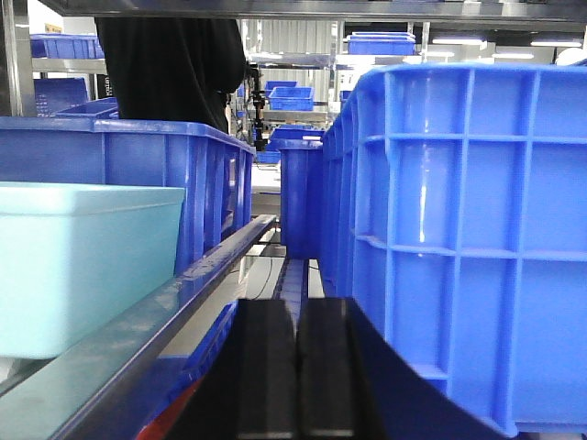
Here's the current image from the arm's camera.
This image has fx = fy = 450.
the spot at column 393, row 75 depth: 21.2 centimeters
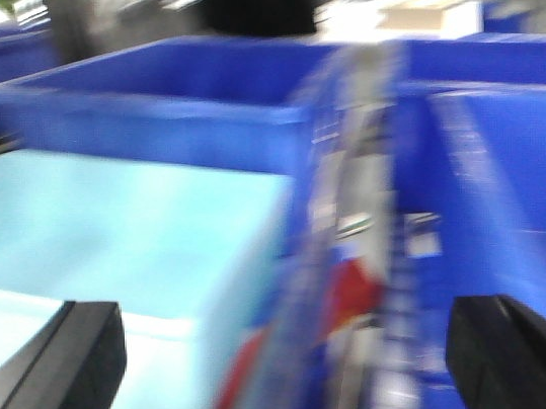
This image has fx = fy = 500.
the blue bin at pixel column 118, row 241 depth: 54.0 centimeters
